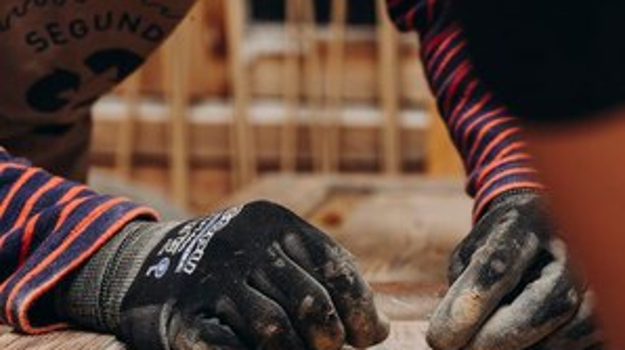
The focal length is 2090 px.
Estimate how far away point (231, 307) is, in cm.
119.3
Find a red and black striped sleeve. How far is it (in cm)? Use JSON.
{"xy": [447, 63], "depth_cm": 152.5}
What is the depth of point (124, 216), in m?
1.31
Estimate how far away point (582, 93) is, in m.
0.81
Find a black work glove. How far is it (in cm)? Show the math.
Pixel: (225, 290)
Edges: (61, 286), (372, 294)
Span in pixels = √((372 − 61)² + (294 − 286)²) = 311 px
True span ≈ 18.0 cm
Distance = focal length × true span ÷ span in pixels = 2090 × 18.0 ÷ 311 = 121.0 cm
